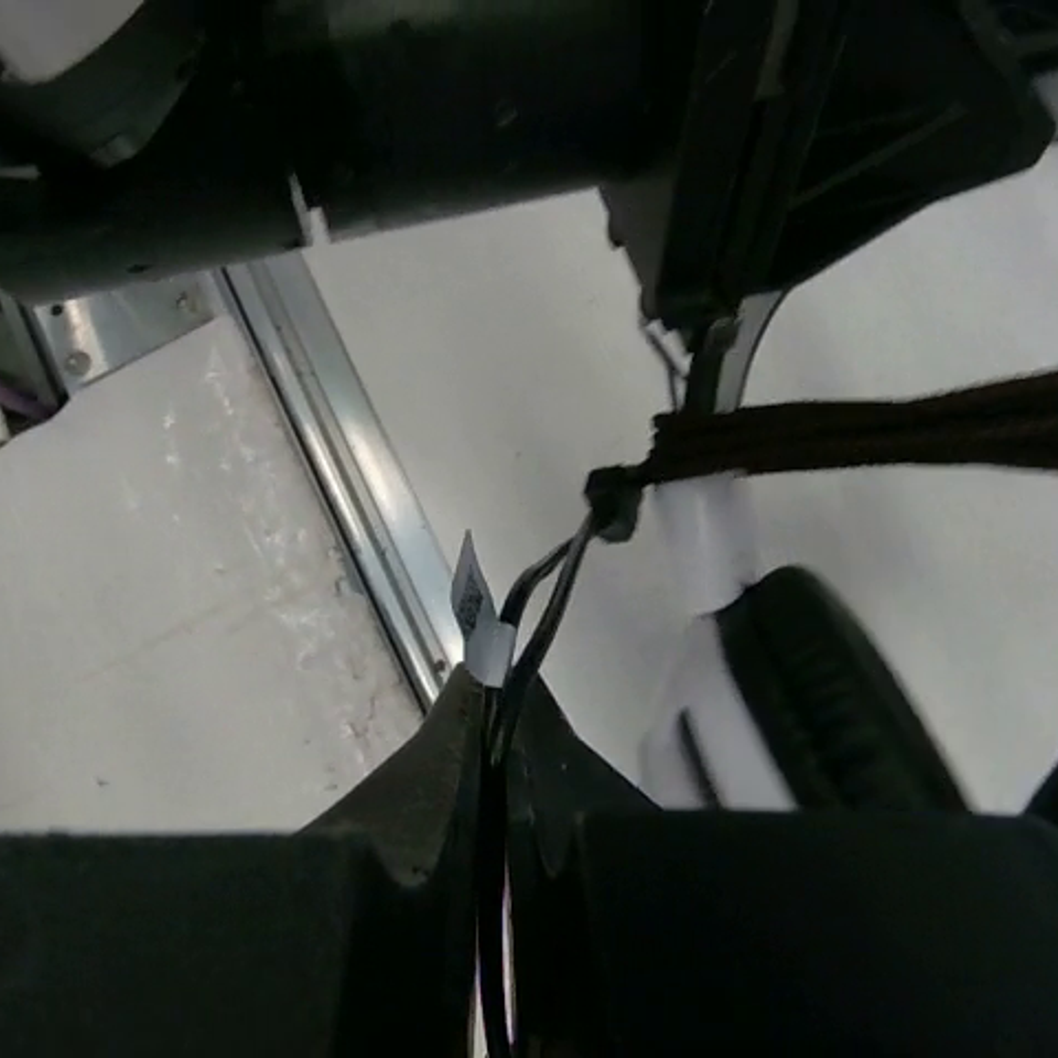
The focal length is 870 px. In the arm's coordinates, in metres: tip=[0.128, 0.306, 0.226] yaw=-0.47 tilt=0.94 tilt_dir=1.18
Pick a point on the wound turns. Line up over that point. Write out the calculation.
Wound turns: at (929, 430)
Going straight down, the gripper lands at: (554, 638)
Gap right in the image: about 0.090 m
Gap up in the image: about 0.047 m
Image right, in the arm's axes = (cos(yaw), sin(yaw)) = (cos(-0.47), sin(-0.47)) = (0.892, -0.453)
Image up, in the arm's axes = (-sin(yaw), cos(yaw)) = (0.453, 0.892)
Move = gap right * image right + gap up * image up = 0.090 * (0.892, -0.453) + 0.047 * (0.453, 0.892) = (0.102, 0.001) m
New position = tip + move = (0.128, 0.306) + (0.102, 0.001) = (0.230, 0.307) m
Distance to move = sqrt(0.102^2 + 0.001^2) = 0.102 m
Lined up before moving (within 0.02 m)? 0.102 >= 0.02, so no
